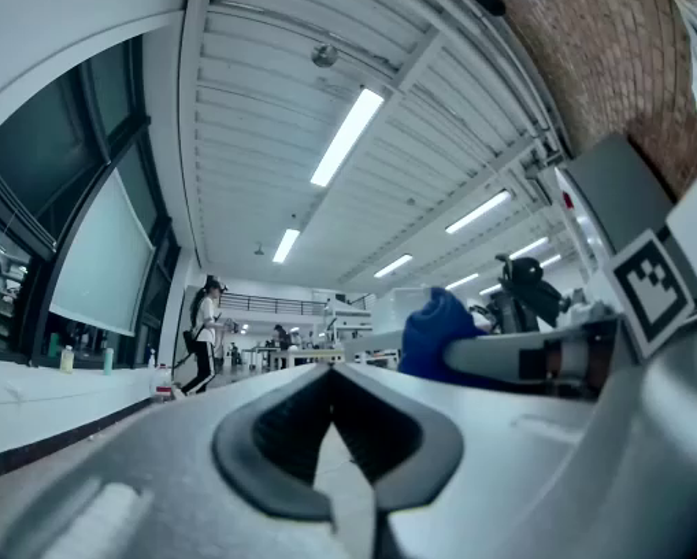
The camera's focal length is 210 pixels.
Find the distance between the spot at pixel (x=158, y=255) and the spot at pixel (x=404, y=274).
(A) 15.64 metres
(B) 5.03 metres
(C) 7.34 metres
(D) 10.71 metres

B

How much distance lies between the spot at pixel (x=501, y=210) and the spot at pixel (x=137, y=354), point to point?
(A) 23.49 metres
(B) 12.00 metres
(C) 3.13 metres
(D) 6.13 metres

D

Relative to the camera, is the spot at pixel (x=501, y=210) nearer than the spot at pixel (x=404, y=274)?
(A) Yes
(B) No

A

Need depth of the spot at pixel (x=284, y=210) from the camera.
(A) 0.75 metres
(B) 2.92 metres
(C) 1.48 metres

B

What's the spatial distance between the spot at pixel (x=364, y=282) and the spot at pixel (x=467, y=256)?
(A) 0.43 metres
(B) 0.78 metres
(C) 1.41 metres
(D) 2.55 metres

D

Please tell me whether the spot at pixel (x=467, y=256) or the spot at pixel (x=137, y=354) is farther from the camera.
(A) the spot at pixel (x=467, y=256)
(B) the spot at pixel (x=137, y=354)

A

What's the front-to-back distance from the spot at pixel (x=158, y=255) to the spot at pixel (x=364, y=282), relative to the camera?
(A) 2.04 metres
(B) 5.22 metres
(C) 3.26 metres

C

